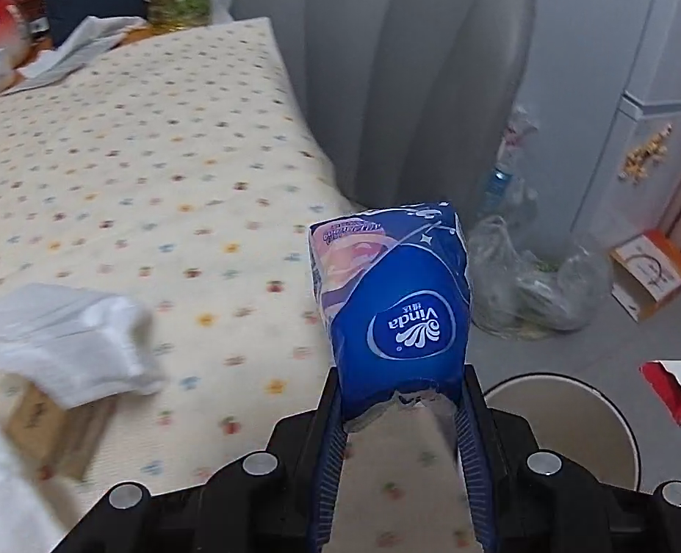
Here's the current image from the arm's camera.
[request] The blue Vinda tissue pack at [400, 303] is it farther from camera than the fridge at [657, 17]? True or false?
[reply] False
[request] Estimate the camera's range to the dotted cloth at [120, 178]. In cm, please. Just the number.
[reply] 28.6
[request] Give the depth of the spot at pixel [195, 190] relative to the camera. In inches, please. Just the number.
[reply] 10.7
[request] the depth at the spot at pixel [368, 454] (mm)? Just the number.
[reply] 164
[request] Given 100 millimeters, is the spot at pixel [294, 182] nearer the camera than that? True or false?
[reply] False
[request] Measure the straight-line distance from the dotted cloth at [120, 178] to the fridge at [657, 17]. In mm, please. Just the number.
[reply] 919
